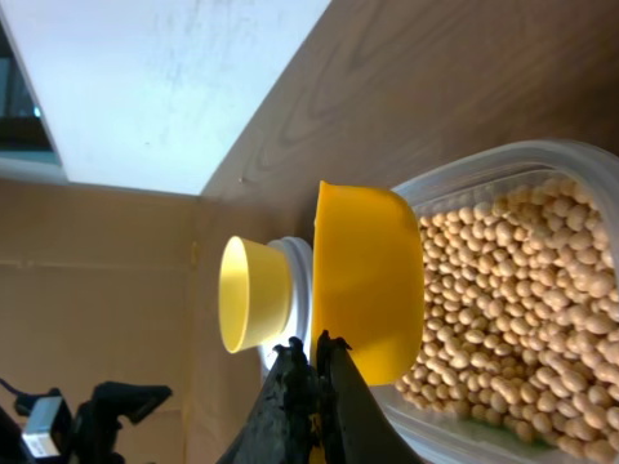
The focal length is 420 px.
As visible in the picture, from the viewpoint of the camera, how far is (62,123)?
0.782 m

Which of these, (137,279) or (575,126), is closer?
(575,126)

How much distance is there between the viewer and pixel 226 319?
47.4cm

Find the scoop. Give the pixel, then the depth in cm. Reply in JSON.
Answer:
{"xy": [368, 284], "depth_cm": 11.3}

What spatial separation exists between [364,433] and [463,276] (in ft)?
0.482

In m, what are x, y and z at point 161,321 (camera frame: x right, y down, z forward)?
(-0.408, 0.248, 1.147)

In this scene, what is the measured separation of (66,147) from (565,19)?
3.117ft

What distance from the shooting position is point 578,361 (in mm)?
147

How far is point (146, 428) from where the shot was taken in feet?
3.571

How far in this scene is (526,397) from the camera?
15.8cm

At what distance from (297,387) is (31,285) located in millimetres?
1195

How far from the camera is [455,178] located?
17.2cm

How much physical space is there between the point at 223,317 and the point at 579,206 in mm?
396

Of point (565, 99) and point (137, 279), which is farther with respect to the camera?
point (137, 279)

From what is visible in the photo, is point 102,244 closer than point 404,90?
No

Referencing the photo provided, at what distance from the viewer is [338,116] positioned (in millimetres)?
433

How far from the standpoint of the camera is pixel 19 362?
3.282 ft

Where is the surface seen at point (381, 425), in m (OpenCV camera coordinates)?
(0.011, 0.029, 0.063)
